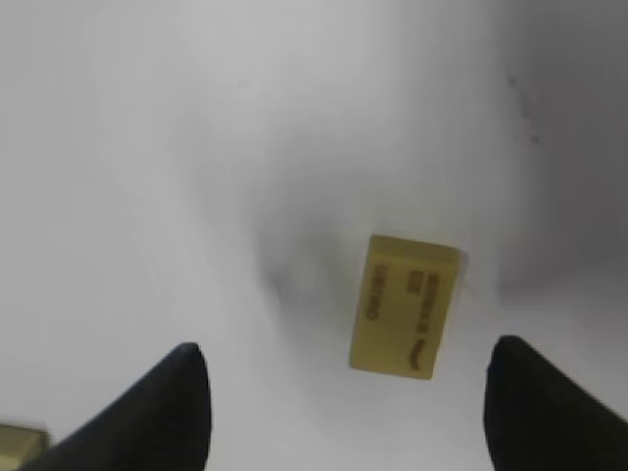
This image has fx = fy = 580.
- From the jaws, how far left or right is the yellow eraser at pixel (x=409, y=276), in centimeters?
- 1.4 cm right or so.
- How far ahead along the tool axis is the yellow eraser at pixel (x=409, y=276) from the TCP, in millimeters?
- I'd say 17 mm.
